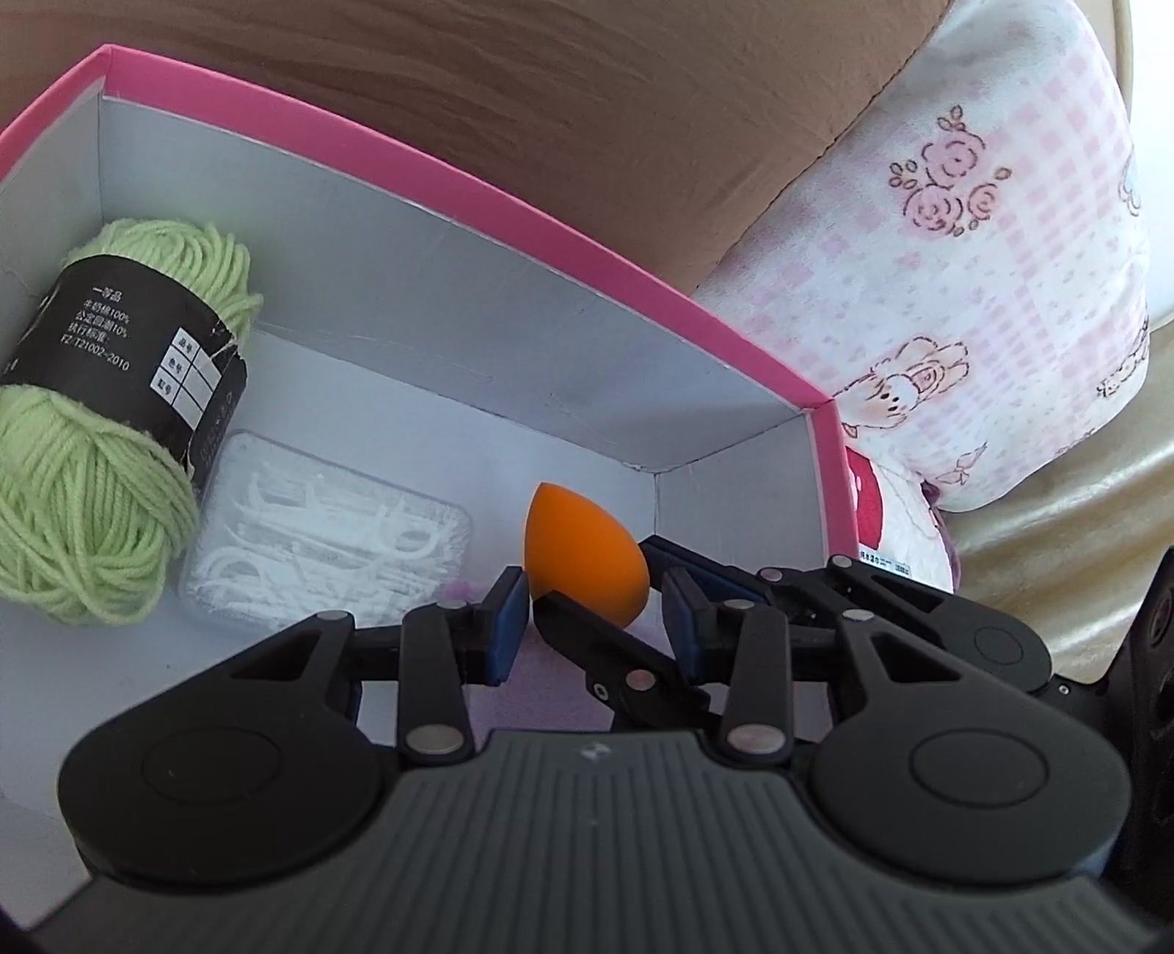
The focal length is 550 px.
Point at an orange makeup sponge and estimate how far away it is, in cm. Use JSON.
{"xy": [580, 555], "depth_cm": 15.1}
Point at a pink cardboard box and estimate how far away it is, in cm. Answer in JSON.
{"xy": [446, 343], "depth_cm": 18.8}
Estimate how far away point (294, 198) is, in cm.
12.2
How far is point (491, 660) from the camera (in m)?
0.100
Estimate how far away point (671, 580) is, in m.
0.138
